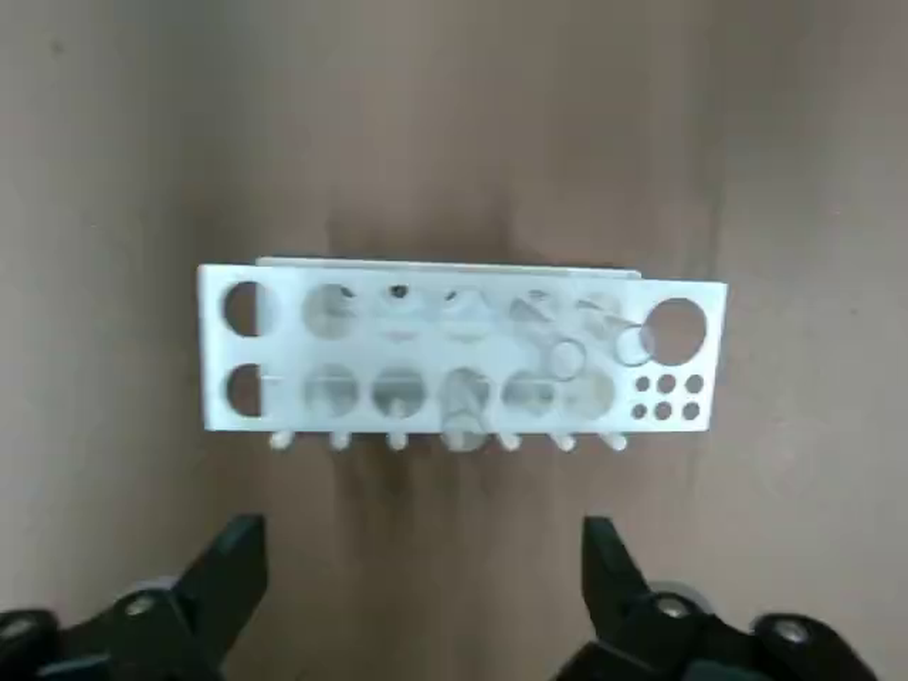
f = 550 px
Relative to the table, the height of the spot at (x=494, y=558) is 0.000 m.
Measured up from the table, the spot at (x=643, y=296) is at 0.097 m.
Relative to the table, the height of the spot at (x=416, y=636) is 0.000 m.
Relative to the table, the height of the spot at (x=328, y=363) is 0.096 m.
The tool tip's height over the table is 0.178 m.
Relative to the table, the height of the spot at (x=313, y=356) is 0.096 m.
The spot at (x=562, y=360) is 0.097 m above the table.
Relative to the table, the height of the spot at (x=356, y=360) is 0.096 m.
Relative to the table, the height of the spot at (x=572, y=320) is 0.096 m.
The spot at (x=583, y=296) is 0.096 m above the table.
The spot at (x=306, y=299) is 0.095 m above the table.
